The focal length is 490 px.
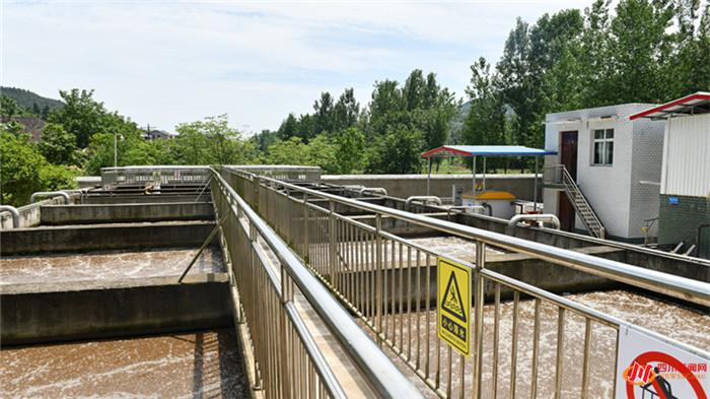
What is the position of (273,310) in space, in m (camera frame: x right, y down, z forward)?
(-0.39, 0.53, 2.37)

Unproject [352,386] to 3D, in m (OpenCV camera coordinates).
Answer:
(-0.02, 1.11, 2.92)

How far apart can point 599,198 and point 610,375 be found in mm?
20228

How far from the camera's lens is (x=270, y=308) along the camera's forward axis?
2.48 m

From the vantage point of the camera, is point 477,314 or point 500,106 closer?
point 477,314

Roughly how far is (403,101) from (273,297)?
241 feet

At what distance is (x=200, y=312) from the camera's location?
20.9ft

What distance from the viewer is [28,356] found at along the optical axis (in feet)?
18.6

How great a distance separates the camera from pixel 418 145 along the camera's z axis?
166ft

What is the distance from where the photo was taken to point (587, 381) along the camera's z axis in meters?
1.91

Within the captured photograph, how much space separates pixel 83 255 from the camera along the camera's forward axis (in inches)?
430

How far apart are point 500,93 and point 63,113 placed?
2385 inches

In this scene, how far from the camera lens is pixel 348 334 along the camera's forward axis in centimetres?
102

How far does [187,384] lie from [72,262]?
7037 millimetres

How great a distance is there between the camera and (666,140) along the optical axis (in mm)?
17000

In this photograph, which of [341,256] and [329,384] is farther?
[341,256]

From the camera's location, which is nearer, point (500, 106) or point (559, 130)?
point (559, 130)

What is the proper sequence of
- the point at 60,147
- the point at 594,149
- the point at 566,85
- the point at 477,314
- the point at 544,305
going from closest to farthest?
the point at 477,314 → the point at 544,305 → the point at 594,149 → the point at 566,85 → the point at 60,147

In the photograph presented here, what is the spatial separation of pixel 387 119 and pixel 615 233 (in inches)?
1934

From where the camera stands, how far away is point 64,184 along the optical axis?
29.6 metres

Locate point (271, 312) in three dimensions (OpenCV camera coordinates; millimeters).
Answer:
(-417, 561, 2453)

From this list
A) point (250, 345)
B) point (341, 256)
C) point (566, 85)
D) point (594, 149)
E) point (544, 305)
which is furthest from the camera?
point (566, 85)

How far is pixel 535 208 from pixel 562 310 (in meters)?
23.2
